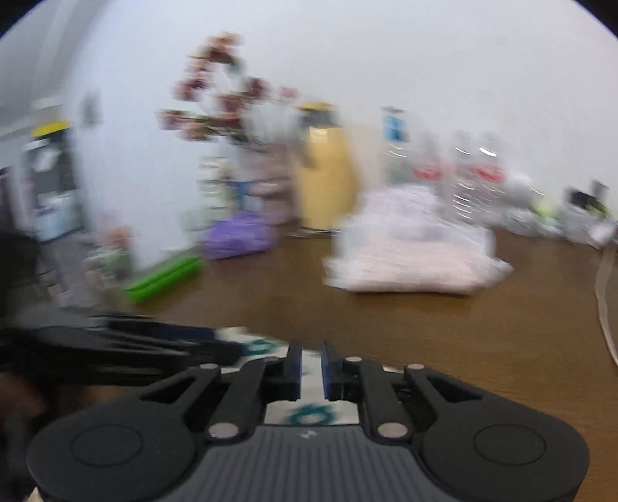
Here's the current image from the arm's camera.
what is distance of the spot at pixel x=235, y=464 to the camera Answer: Somewhere near 46 millimeters.
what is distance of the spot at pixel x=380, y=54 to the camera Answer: Somewhere near 516 millimeters.
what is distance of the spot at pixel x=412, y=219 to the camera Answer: Somewhere near 464 millimeters.
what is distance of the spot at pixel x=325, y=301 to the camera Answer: Somewhere near 354 millimeters.
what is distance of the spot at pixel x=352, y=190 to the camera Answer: Somewhere near 646 millimeters.
